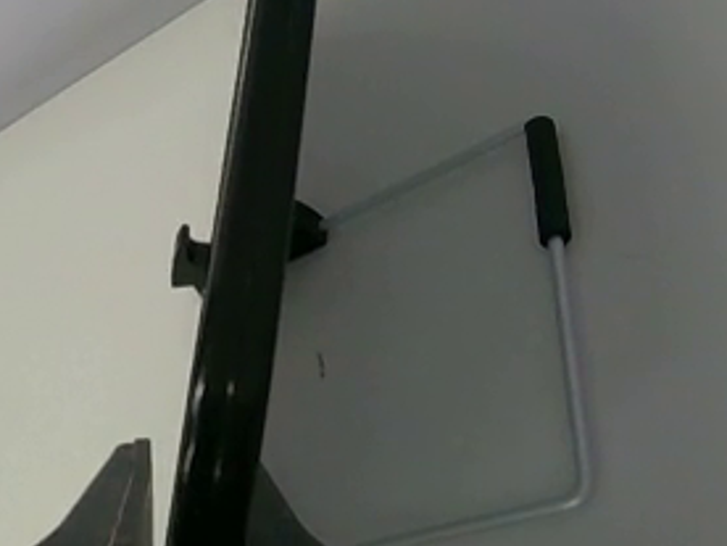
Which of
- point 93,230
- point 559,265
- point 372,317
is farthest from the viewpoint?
point 93,230

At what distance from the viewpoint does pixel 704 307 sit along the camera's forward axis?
31.4cm

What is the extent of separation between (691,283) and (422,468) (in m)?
0.099

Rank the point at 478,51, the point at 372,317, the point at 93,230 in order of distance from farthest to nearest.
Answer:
1. the point at 93,230
2. the point at 478,51
3. the point at 372,317

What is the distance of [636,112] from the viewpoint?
370mm

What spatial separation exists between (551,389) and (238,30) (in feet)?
1.102

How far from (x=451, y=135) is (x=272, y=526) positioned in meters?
0.329

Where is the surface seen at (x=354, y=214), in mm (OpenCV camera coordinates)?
(-5, -24, 435)

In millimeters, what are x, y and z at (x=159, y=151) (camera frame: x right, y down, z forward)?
(-115, -68, 575)

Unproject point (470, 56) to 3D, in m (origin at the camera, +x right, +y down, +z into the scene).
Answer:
(0.042, -0.088, 0.443)

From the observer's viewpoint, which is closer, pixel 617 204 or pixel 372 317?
pixel 617 204

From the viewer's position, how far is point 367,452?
360 mm

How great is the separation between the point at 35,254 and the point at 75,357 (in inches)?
4.57

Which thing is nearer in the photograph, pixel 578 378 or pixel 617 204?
pixel 578 378

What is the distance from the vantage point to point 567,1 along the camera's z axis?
424mm

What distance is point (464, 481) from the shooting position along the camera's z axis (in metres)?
0.329

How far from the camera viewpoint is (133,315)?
50.2cm

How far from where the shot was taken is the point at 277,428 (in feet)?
1.295

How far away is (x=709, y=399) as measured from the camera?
29.7cm

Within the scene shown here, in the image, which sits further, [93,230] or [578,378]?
[93,230]

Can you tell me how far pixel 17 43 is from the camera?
699mm

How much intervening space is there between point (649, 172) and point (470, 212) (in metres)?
0.067

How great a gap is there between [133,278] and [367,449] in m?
0.209
